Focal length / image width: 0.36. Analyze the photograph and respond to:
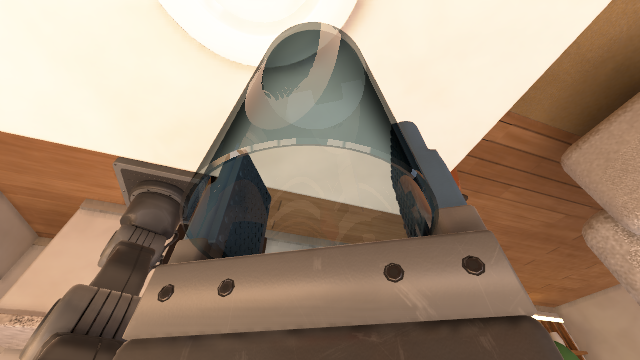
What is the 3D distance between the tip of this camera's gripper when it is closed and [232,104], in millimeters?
341

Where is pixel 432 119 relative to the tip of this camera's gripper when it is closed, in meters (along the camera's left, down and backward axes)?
(-0.195, -0.098, -0.306)

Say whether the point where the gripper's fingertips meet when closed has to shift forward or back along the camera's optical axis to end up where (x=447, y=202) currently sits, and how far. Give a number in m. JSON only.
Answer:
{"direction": "back", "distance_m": 0.054}

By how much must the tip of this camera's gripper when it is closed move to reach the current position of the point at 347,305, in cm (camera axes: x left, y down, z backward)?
(-0.5, 3.6, 7.5)

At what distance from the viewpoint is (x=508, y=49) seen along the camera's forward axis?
1.175 feet

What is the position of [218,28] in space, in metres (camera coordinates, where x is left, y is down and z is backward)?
(0.130, -0.195, -0.321)

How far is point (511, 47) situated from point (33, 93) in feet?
2.408

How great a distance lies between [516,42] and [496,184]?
6.187 feet

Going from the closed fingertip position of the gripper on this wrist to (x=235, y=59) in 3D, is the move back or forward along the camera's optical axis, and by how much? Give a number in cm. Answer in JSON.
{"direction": "forward", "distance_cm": 21.3}

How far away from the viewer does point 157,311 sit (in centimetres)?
6.5

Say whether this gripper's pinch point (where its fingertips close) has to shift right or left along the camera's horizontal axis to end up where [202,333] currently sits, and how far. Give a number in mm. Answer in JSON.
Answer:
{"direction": "left", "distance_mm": 29}

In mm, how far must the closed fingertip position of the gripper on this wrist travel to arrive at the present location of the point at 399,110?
341

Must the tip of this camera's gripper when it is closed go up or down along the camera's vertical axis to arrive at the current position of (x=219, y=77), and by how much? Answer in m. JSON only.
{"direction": "up", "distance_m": 0.150}

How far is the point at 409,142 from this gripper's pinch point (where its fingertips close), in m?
0.047

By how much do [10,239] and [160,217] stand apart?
8.958ft

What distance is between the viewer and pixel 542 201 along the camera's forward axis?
2038 mm

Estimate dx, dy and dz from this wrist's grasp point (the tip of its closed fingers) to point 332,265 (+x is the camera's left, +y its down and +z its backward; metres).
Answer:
(-0.002, 0.030, 0.067)

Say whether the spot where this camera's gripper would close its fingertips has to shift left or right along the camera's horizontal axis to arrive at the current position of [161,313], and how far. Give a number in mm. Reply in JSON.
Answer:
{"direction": "left", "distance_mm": 43}

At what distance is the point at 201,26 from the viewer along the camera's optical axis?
31.8 cm

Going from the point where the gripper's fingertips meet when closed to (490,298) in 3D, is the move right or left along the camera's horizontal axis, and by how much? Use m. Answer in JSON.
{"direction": "right", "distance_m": 0.034}
